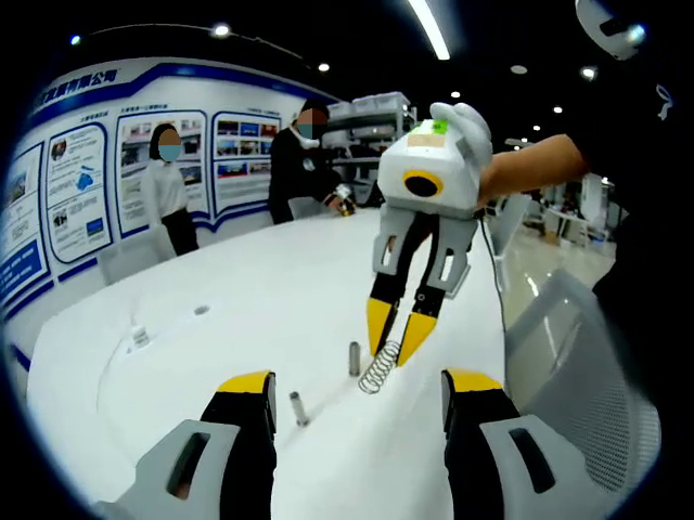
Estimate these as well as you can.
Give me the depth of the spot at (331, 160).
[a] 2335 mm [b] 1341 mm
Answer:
[a] 2335 mm
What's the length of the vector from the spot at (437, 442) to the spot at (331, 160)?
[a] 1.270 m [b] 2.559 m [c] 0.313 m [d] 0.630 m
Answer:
[b] 2.559 m
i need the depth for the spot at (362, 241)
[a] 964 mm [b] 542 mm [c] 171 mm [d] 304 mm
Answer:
[a] 964 mm
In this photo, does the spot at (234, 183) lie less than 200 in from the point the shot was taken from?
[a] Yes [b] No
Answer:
[a] Yes
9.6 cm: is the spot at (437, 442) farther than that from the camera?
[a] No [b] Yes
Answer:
[b] Yes
